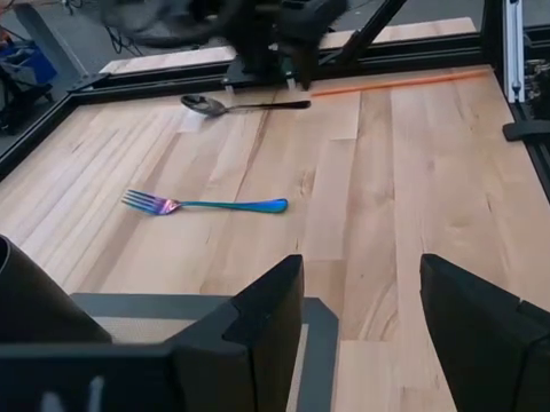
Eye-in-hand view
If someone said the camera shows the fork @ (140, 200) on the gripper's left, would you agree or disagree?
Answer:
Agree.
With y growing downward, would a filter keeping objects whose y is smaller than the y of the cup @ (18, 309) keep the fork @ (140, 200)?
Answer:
Yes.
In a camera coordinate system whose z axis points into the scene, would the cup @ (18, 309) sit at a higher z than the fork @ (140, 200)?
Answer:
No.
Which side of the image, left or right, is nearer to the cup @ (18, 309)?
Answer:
Left.
